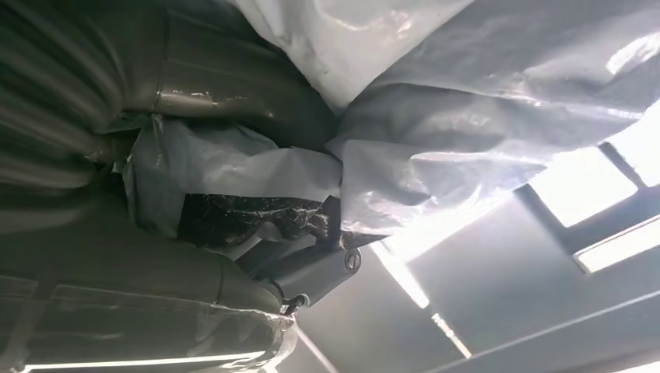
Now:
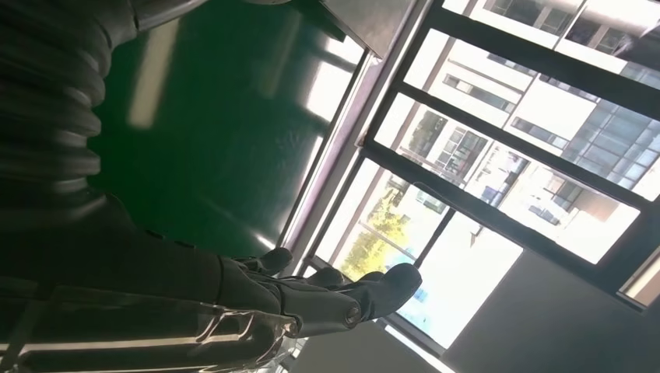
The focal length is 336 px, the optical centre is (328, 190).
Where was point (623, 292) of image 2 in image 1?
[578, 256]
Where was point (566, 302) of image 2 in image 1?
[526, 252]
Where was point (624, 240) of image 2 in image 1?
[603, 213]
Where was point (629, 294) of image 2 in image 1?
[582, 259]
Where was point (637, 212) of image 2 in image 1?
[629, 192]
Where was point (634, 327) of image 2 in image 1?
[572, 285]
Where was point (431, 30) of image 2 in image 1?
out of view
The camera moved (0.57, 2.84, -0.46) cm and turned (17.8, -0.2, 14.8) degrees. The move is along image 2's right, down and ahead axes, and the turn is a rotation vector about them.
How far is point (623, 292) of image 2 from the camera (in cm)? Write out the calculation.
Match in image 1: (578, 256)
Lens distortion: small
Corrected for the turn = (578, 256) rotated by (-17.8, 0.2, -14.8) degrees = (625, 298)
Disparity in y = 298 - 292 = 6 px, too small to triangulate
Depth by eye ~ 200.1 cm
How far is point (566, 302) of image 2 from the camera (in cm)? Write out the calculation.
Match in image 1: (526, 252)
Lens distortion: small
Corrected for the turn = (526, 252) rotated by (-17.8, 0.2, -14.8) degrees = (569, 308)
Disparity in y = 308 - 302 = 6 px, too small to triangulate
Depth by eye ~ 211.8 cm
